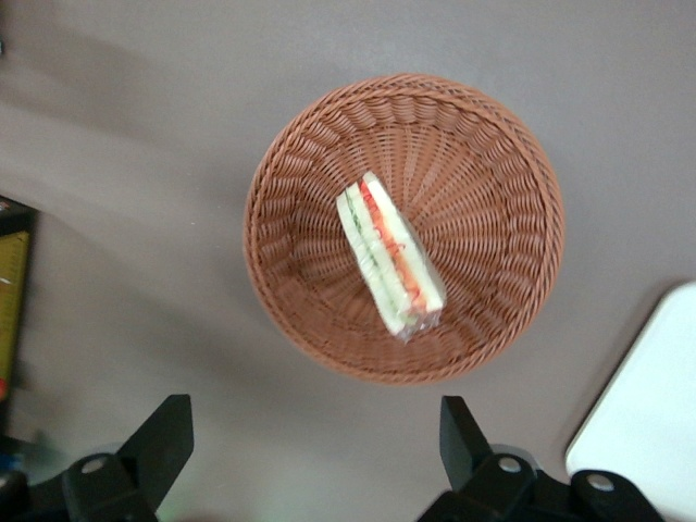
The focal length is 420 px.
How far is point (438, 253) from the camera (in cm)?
43.4
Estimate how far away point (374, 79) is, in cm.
35.1
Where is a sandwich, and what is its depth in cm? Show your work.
Location: (389, 258)
Edge pixels: (361, 271), (416, 240)
Size in the image = sqrt((416 - 361)^2 + (271 - 240)^2) = 63 px
Real size: about 5.4 cm
Distance = focal length * real size / size in the image = 420 * 5.4 / 63 = 36.0 cm
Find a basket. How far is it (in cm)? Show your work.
Location: (306, 163)
Edge pixels: (293, 340), (516, 117)
Size in the image = sqrt((516 - 293)^2 + (340 - 117)^2) = 315 px
Real size: about 29.1 cm
Distance = focal length * real size / size in the image = 420 * 29.1 / 315 = 38.8 cm
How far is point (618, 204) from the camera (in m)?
0.42
